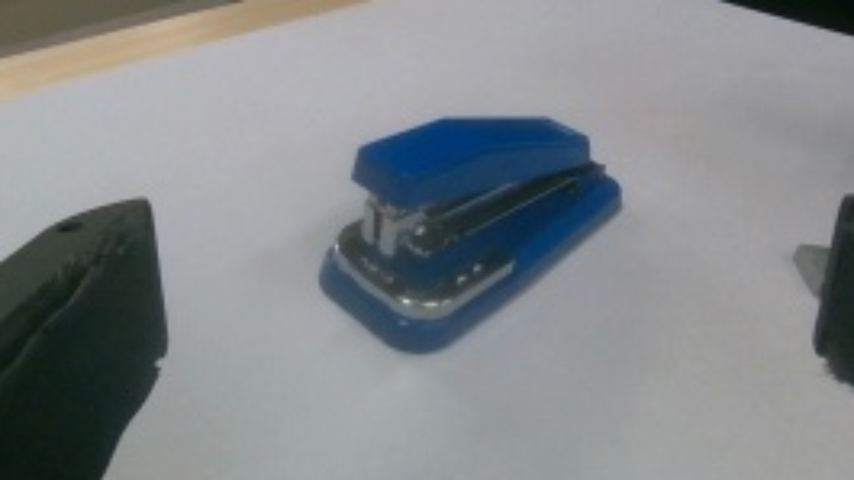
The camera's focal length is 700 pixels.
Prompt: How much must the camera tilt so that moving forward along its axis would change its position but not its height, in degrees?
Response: ~37°

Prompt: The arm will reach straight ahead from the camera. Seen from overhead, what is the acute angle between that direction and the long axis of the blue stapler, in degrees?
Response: ~42°

